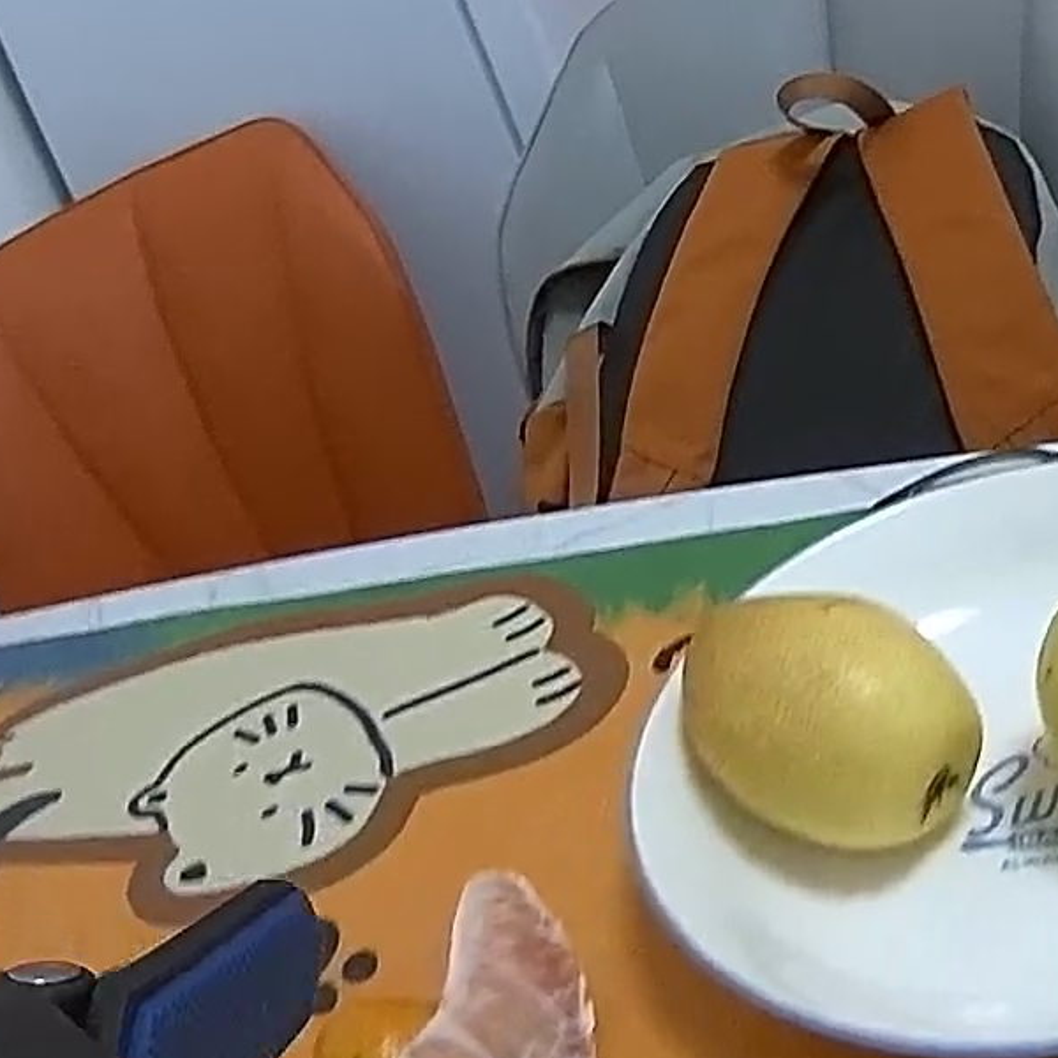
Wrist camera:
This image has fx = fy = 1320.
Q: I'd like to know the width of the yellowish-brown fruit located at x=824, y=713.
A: 7.4 centimeters.
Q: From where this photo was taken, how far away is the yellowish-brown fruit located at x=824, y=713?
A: 30.1 centimeters.
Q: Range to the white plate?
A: 29.2 centimeters.
